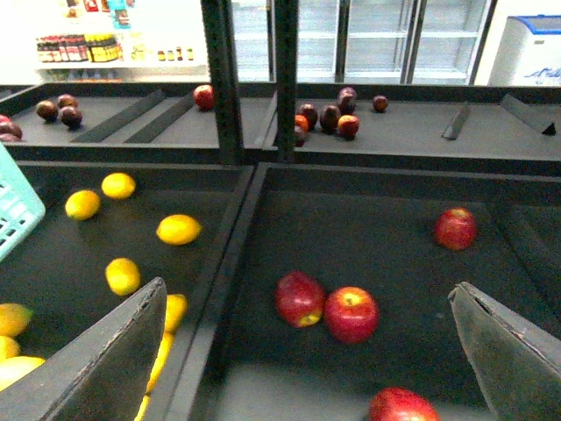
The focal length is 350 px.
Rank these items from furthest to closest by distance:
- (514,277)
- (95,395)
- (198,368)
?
1. (514,277)
2. (198,368)
3. (95,395)

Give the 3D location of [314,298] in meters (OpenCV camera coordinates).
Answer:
(0.054, 0.137, 0.570)

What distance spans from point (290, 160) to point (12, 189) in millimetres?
588

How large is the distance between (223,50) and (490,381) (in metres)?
0.80

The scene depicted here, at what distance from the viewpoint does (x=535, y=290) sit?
0.65 meters

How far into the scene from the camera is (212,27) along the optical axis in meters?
0.73

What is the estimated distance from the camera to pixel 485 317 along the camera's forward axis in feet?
0.28

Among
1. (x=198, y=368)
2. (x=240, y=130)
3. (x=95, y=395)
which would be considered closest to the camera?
(x=95, y=395)

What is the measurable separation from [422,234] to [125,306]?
0.79 m

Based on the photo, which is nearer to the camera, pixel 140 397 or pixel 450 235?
pixel 140 397

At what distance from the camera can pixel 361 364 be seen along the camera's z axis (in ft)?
1.73

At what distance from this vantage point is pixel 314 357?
0.54 meters

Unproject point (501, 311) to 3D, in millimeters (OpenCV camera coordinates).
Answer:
(53, 23, 84)

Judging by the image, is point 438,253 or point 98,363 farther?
point 438,253

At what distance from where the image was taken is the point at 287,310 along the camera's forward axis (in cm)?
56.4

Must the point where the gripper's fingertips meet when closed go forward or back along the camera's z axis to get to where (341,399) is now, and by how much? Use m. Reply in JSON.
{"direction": "forward", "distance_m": 0.388}

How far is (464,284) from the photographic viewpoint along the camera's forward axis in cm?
9.7

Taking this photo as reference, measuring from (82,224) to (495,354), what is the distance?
93.3 centimetres

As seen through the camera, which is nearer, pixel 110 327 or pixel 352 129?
pixel 110 327

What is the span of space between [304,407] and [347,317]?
0.14 m

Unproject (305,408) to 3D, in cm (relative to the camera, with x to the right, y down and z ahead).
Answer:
(3.4, 26.9, 48.2)

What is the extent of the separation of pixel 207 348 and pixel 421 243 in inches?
20.30

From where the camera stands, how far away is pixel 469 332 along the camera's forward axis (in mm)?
92

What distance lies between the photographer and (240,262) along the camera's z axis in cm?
64.2

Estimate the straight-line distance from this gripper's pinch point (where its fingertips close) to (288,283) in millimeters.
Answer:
496

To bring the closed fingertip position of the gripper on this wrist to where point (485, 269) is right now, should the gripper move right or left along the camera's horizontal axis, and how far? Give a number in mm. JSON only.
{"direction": "right", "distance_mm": 400}

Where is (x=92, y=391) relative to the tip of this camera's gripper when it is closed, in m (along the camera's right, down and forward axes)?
(-0.044, 0.012, -0.034)
